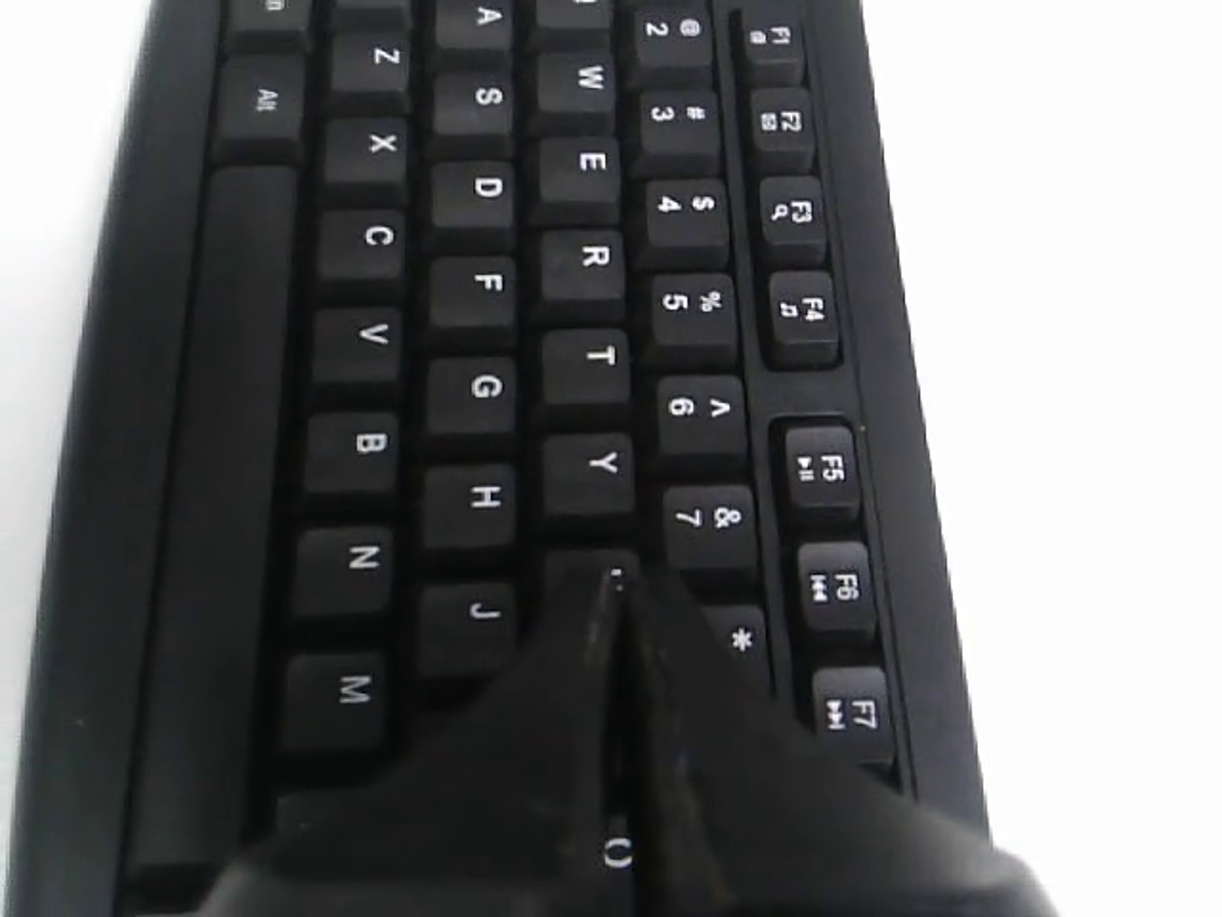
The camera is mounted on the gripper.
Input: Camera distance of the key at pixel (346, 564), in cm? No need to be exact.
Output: approx. 15 cm
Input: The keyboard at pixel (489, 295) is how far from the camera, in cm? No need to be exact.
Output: approx. 16 cm
